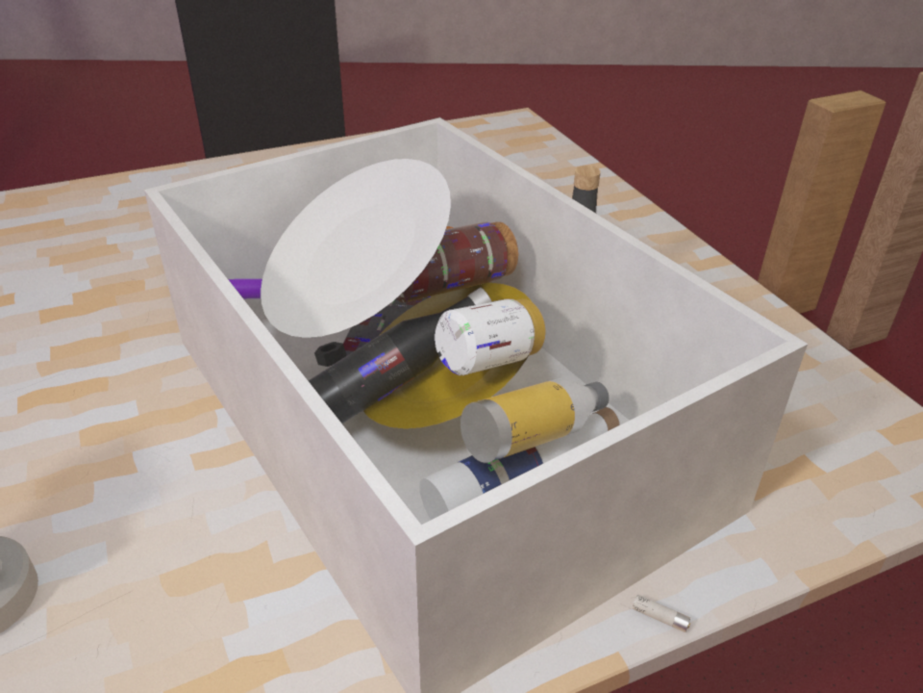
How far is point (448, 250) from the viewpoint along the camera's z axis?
0.902m

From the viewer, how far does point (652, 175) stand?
9.510 feet

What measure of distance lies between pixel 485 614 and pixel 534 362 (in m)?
0.445

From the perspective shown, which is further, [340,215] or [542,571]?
[340,215]

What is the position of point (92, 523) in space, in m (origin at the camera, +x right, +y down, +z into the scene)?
(-0.374, 0.179, 0.817)

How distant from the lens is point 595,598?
2.406 feet

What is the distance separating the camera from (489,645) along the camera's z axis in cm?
66.3

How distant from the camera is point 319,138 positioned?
2842 mm

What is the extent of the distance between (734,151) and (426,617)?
286.4 centimetres

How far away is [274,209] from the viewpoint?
1014 millimetres

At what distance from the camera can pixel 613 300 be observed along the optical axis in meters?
0.892

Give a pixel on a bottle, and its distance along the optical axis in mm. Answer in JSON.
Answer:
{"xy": [384, 363], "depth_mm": 856}

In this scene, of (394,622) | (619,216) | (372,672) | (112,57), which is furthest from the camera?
(112,57)

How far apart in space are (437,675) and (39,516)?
0.459 meters

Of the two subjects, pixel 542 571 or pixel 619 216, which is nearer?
pixel 542 571

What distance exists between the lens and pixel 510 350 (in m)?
0.785

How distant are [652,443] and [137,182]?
1.122 m

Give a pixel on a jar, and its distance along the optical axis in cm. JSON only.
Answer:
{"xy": [465, 260], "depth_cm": 91.2}

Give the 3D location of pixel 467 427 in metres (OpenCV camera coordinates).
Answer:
(0.006, 0.078, 0.778)
